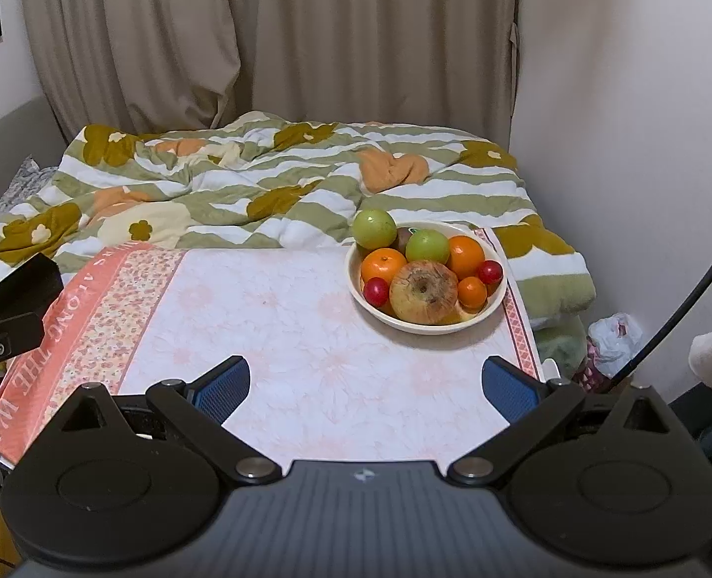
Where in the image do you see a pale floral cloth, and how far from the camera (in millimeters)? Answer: x=278, y=329, 426 millimeters
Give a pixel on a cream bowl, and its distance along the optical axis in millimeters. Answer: x=490, y=306, 396 millimeters
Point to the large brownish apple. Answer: x=424, y=292
